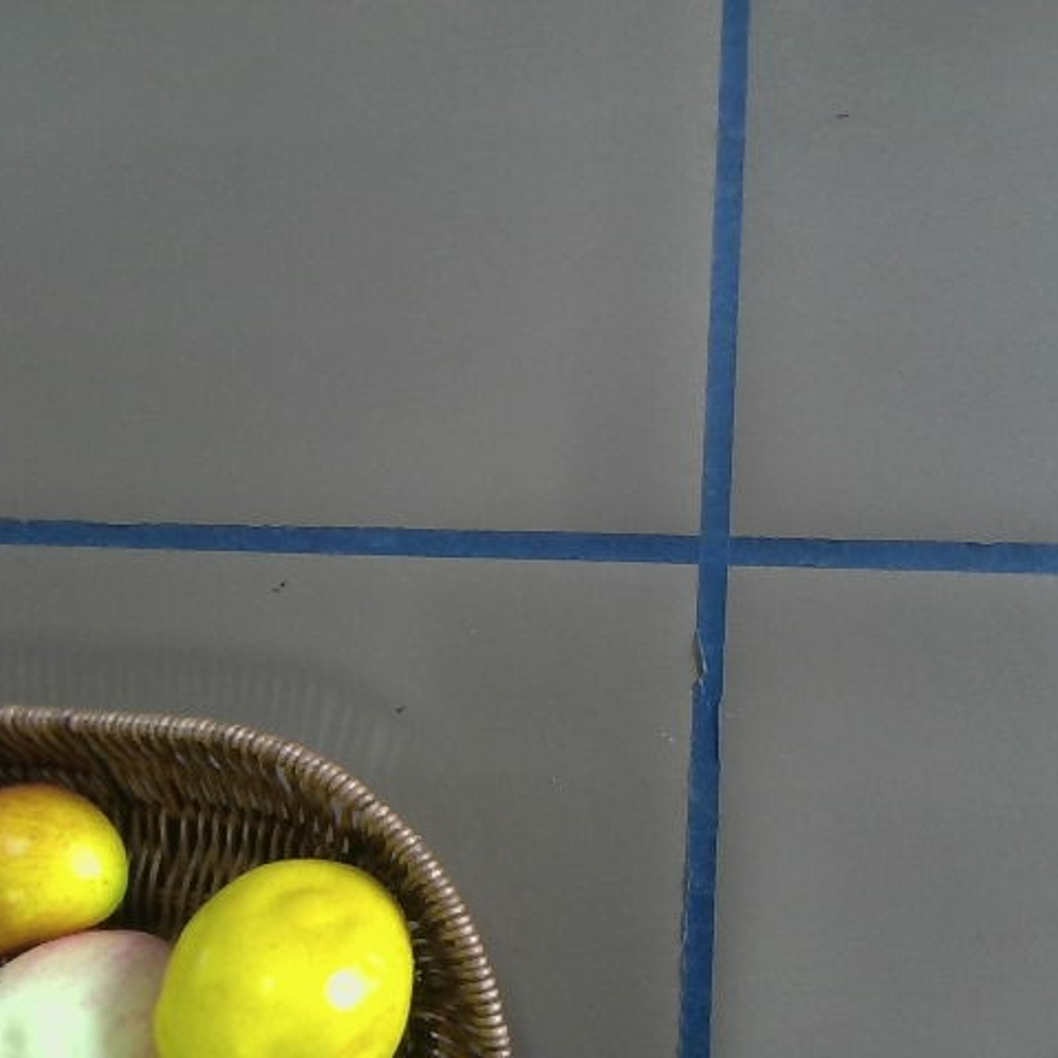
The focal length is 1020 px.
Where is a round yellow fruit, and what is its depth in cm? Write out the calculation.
Position in the image: (292, 964)
Endpoints: (170, 958), (411, 958)
Size in the image = 411 - 170 = 241 px
Real size: about 6.7 cm
Distance = focal length * real size / size in the image = 1020 * 6.7 / 241 = 28.4 cm
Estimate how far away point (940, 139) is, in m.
0.36
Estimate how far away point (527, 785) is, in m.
0.35
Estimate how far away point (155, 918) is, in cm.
35.4
